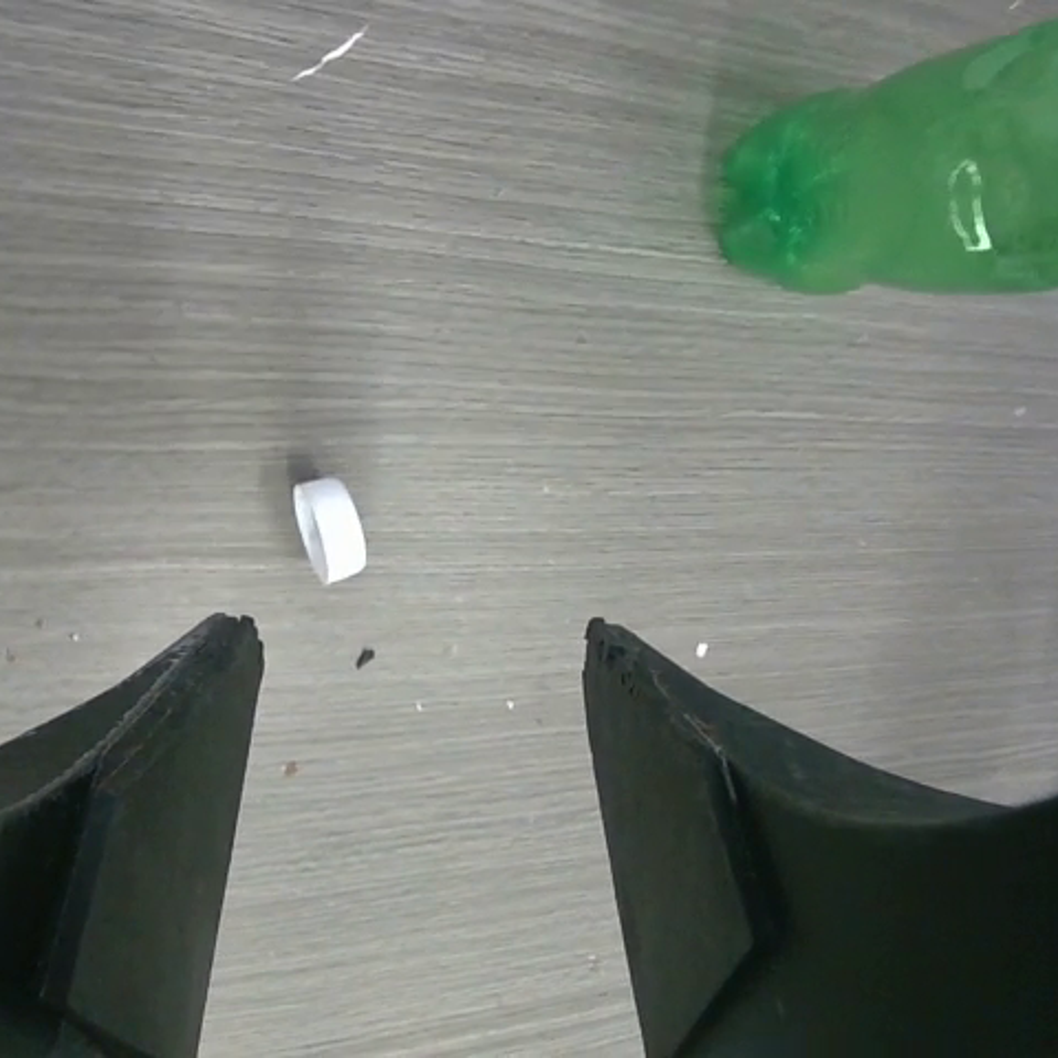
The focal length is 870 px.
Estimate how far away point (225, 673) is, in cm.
12.5
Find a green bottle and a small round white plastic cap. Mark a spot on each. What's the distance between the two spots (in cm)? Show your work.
Green bottle: pixel (981, 170), depth ~ 19.8 cm
Small round white plastic cap: pixel (331, 530), depth ~ 24.9 cm
Gap across the image ~ 17.7 cm
Depth gap = 24.9 - 19.8 = 5.1 cm
Straight-line distance = sqrt(gap across the image**2 + depth gap**2) = sqrt(17.7**2 + 5.1**2) = 18.4 cm
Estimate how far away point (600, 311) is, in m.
0.286
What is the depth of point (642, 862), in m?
0.110
